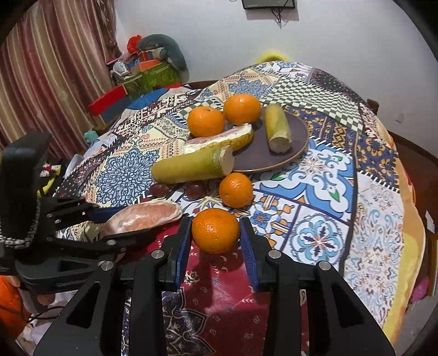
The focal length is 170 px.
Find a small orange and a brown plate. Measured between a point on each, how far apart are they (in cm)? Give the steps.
Small orange: at (215, 230), depth ~ 10.3 cm
Brown plate: at (298, 142), depth ~ 21.1 cm
Offset across the image ~ 14.4 cm
Depth offset = 21.1 - 10.3 = 10.8 cm
Distance = sqrt(offset across the image**2 + depth offset**2) = sqrt(14.4**2 + 10.8**2) = 18.0 cm
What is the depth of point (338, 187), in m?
0.166
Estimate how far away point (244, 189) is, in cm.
16.8
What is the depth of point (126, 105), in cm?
100.1
